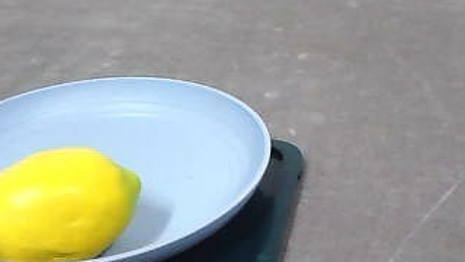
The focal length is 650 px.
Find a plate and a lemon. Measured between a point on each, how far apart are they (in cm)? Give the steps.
Plate: pixel (195, 146), depth ≈ 40.7 cm
Lemon: pixel (57, 205), depth ≈ 29.4 cm
Difference in the image plane ≈ 5.9 cm
Depth difference = 40.7 − 29.4 = 11.3 cm
Total distance = √(difference in the image plane² + depth difference²) = √(5.9² + 11.3²) = 12.7 cm
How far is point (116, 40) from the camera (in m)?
0.605
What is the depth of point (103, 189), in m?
0.305
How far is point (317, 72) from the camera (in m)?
0.538
